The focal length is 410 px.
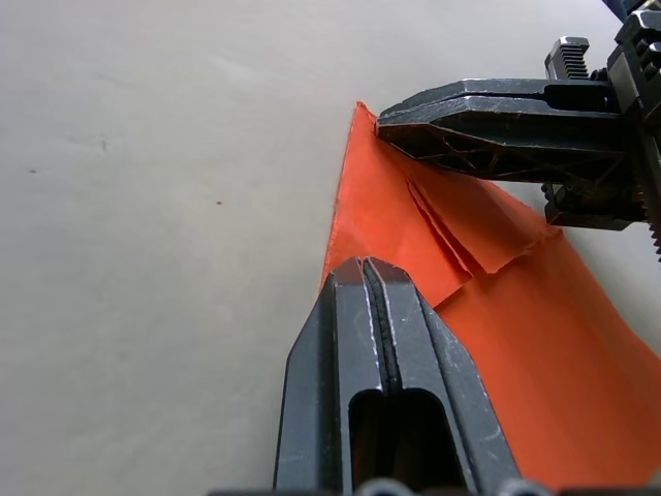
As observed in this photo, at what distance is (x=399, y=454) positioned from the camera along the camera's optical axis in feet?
0.202

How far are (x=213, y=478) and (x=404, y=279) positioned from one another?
0.052 m

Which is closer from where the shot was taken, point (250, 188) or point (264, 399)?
point (264, 399)

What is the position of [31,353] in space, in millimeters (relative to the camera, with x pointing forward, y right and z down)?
(74, -55, 20)

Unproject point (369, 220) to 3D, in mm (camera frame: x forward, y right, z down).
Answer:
(117, 11, -7)

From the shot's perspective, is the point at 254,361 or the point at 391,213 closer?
the point at 254,361

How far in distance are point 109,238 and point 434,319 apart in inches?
2.76

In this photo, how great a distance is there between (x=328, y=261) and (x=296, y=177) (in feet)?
0.094

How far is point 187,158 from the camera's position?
10.8 cm

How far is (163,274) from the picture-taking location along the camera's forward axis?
9.0 centimetres

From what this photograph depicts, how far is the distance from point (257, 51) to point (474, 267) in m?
0.104

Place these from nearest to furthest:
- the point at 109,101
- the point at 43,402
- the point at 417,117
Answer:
1. the point at 43,402
2. the point at 109,101
3. the point at 417,117

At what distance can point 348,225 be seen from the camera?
0.115m

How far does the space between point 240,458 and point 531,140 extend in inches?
4.63

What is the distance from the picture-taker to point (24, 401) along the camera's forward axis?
0.235 feet

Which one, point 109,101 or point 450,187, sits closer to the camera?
point 109,101

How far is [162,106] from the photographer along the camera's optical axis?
0.112 m

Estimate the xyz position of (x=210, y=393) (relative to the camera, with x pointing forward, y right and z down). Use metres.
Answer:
(0.083, -0.025, 0.030)

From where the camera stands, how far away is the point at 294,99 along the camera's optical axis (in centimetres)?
13.9

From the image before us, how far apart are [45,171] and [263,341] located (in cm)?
6.1

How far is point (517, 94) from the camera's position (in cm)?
12.9

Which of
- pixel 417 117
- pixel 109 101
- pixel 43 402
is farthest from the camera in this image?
pixel 417 117

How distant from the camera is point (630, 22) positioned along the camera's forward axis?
125 mm
